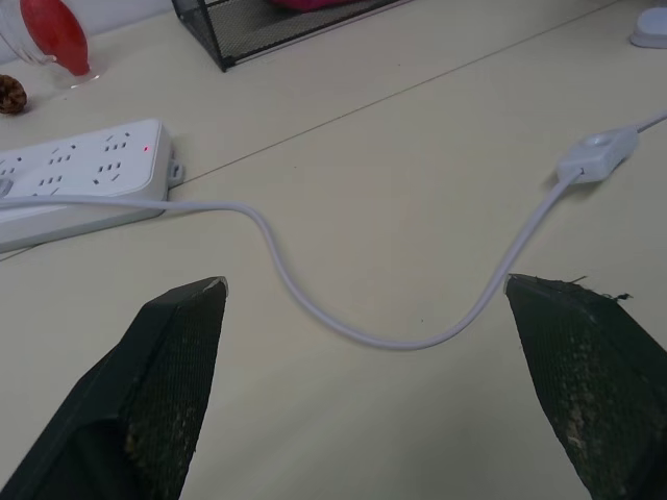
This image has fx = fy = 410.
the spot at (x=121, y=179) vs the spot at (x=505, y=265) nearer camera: The spot at (x=505, y=265).
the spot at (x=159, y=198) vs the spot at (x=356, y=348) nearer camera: The spot at (x=356, y=348).
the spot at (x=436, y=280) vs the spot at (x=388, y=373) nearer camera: The spot at (x=388, y=373).
